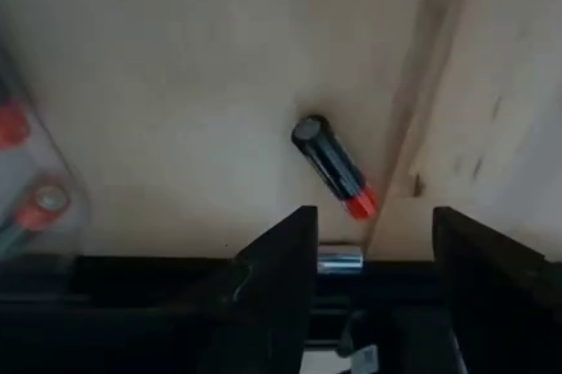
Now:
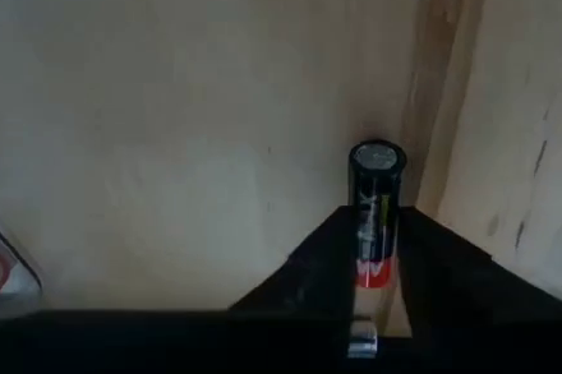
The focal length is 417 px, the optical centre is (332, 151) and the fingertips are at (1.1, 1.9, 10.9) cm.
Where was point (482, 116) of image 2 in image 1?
[458, 75]
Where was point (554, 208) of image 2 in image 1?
[503, 150]
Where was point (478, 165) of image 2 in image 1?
[451, 114]
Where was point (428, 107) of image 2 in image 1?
[420, 67]
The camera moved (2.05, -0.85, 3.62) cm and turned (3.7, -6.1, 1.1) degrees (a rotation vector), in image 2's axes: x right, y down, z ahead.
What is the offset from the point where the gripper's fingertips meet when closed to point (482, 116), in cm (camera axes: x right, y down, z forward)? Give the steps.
Match in image 1: (458, 75)
Lens distortion: small
With the camera's turn undone = (458, 75) rotated by (-3.7, 6.1, -1.1) degrees = (505, 97)
Disparity in x = 505 − 482 = 23 px
Pixels from centre = 505 − 332 = 173 px
Depth = (focal length × move right − pixels from centre × move ahead) / disparity = (417 × 2.05 − 173 × 3.62) / 23 = (854.85 − 626.26) / 23 = 228.59 / 23 = 9.9 cm
Right of the camera = (x − centre x) × depth / focal length = (482 − 332) × 9.9 / 417 = 3.6 cm
Down from the camera = (y − centre y) × depth / focal length = (116 − 151) × 9.9 / 417 = -0.8 cm
From the fingertips = (right, down, depth) − fingertips = (3.6, -0.8, 9.9) − (1.1, 1.9, 10.9) = (2.5, -2.7, -1.0) cm
Is that point where the fingertips would close? no
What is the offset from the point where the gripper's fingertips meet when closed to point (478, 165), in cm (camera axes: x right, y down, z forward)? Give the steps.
Match in image 1: (451, 114)
Lens distortion: small
With the camera's turn undone = (451, 114) rotated by (-3.7, 6.1, -1.1) degrees = (500, 137)
Disparity in y = 137 − 165 = -28 px
Pixels from centre = 137 − 151 = -14 px
Depth = (focal length × move down − pixels from centre × move ahead) / disparity = (417 × (-0.85) − (-14) × 3.62) / (-28) = (-354.45 − (-50.68)) / (-28) = -303.77 / (-28) = 10.8 cm
Right of the camera = (x − centre x) × depth / focal length = (478 − 332) × 10.8 / 417 = 3.8 cm
Down from the camera = (y − centre y) × depth / focal length = (165 − 151) × 10.8 / 417 = 0.4 cm
From the fingertips = (right, down, depth) − fingertips = (3.8, 0.4, 10.8) − (1.1, 1.9, 10.9) = (2.7, -1.5, -0.1) cm
Is that point where the fingertips would close? maybe
